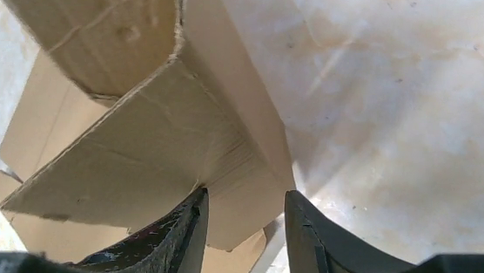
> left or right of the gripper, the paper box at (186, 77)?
Left
